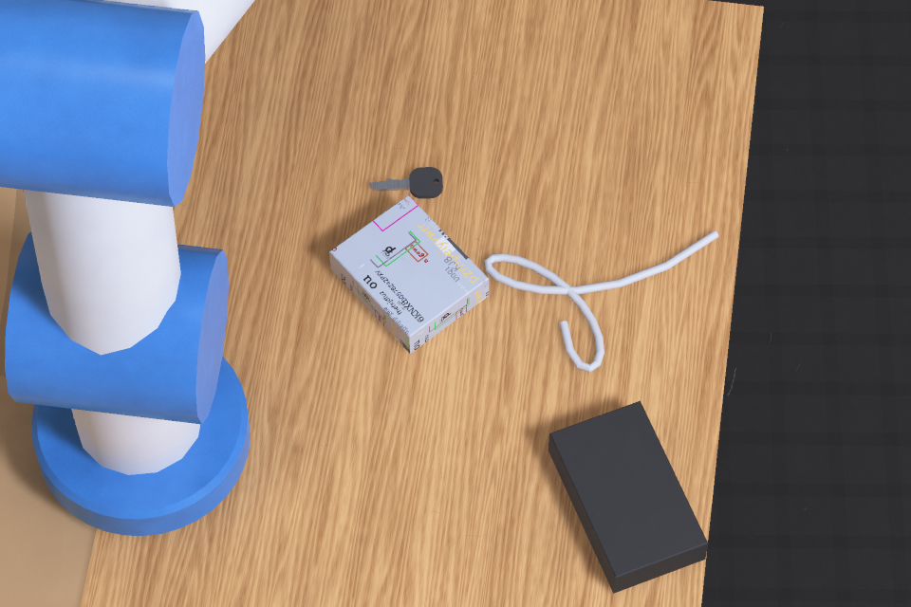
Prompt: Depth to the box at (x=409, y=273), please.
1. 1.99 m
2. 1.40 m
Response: 1. 1.99 m

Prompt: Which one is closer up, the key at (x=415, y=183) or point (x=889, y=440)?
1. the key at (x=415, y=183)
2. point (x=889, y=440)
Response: 1. the key at (x=415, y=183)

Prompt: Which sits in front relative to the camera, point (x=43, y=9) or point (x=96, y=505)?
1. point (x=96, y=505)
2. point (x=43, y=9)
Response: 2. point (x=43, y=9)

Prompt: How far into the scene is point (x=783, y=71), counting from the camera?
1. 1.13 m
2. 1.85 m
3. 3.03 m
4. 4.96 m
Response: 3. 3.03 m

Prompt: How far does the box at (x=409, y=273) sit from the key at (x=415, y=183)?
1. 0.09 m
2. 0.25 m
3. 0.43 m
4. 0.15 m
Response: 1. 0.09 m

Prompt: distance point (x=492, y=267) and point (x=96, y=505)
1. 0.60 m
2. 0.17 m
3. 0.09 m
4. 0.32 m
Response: 4. 0.32 m

